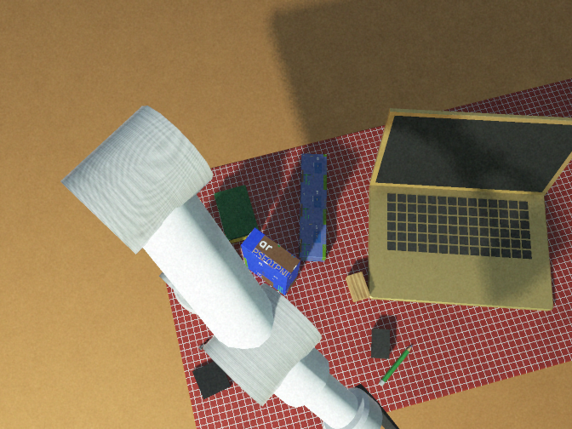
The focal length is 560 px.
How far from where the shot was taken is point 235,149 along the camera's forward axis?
1788 millimetres

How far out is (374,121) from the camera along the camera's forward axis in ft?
5.995

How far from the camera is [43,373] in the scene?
1570 millimetres

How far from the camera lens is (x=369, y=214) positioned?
1.059m

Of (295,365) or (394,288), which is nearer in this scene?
(295,365)

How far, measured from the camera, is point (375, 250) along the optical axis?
1.037 m

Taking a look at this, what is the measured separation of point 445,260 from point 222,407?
1.577 feet

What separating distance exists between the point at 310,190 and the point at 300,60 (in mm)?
971

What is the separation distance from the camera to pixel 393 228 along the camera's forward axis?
1.049m

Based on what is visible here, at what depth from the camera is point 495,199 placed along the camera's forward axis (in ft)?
3.516

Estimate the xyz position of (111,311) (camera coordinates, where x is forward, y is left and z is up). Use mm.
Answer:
(1626, 516, -289)

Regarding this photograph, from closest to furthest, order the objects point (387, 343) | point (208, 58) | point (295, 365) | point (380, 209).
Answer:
point (295, 365)
point (387, 343)
point (380, 209)
point (208, 58)

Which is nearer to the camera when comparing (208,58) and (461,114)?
(461,114)

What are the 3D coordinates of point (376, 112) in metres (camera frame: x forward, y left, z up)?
(1.836, -0.297, 0.334)

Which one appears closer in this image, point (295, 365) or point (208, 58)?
point (295, 365)

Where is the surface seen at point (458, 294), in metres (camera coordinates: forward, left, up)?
(1.017, -0.310, -0.144)

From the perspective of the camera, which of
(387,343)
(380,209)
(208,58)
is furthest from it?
(208,58)

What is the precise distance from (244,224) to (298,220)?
107 mm

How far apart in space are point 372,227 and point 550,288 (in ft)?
1.093

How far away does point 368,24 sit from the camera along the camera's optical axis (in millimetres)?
1937

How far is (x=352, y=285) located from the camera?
1.001m

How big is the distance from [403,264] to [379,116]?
907 millimetres

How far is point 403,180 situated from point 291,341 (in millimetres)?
602
